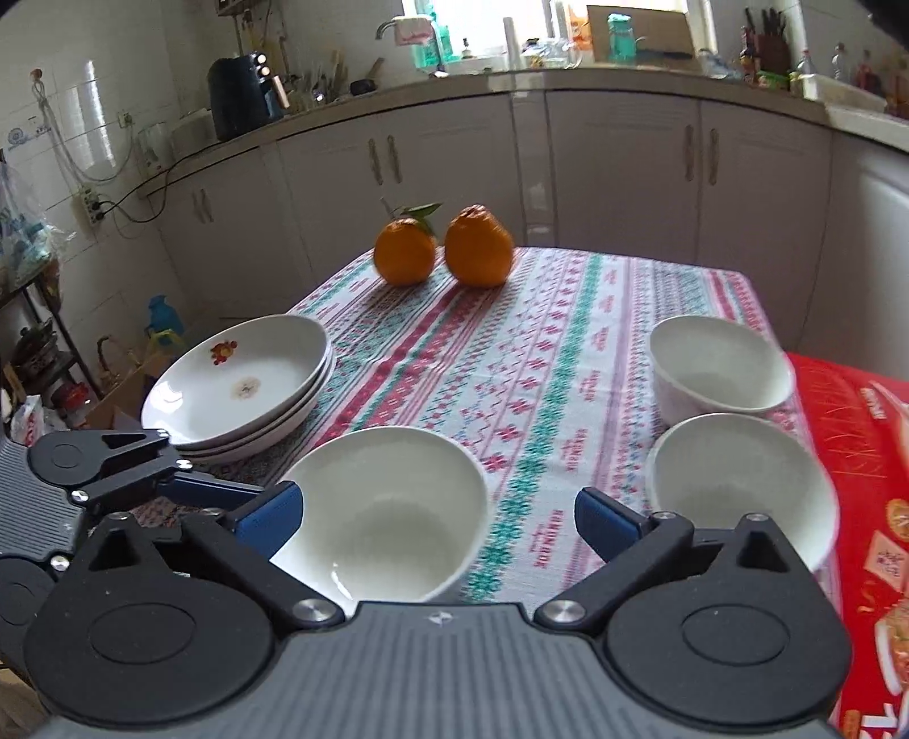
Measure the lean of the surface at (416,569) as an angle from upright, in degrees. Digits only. 84
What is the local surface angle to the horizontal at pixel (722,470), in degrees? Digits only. 61
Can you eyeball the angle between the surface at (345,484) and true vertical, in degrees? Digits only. 25
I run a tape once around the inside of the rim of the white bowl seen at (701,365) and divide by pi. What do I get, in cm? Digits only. 10.2
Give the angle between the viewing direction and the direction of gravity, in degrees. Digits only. 55
